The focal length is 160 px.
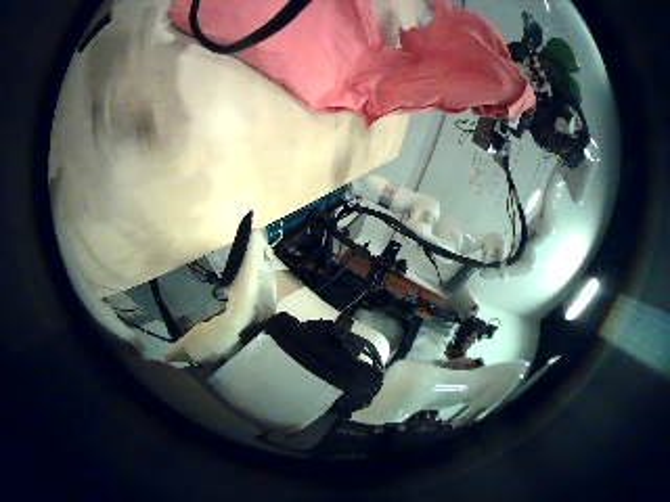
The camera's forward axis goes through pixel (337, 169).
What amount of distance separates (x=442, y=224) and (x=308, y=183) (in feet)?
1.379

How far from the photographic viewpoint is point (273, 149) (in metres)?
0.216

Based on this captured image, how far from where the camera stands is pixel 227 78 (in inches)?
5.00

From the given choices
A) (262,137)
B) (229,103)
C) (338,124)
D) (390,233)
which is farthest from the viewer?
(390,233)

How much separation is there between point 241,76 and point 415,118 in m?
1.250

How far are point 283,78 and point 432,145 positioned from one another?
48.50 inches

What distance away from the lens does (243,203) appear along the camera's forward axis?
0.679 ft

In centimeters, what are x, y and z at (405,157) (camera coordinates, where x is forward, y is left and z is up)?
(126.1, -56.6, 9.6)

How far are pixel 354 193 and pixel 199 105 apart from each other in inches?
21.15

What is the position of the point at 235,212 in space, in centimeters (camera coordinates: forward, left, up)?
(19.9, 14.6, -6.2)

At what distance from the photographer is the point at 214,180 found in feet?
0.523

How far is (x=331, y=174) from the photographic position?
14.62 inches

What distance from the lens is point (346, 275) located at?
2.274 ft

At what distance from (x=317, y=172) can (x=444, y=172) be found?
117.2 centimetres

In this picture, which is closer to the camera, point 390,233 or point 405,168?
point 405,168

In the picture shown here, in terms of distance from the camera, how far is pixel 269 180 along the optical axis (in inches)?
9.09

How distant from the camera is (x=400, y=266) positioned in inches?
12.17

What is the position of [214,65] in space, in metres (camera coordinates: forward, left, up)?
(0.110, 0.120, 0.101)

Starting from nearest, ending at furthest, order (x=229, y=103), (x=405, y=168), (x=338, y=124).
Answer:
1. (x=229, y=103)
2. (x=338, y=124)
3. (x=405, y=168)

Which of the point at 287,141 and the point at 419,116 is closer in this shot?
the point at 287,141

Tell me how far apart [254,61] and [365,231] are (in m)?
1.804

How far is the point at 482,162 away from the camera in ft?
2.942

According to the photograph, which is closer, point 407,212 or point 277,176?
point 277,176
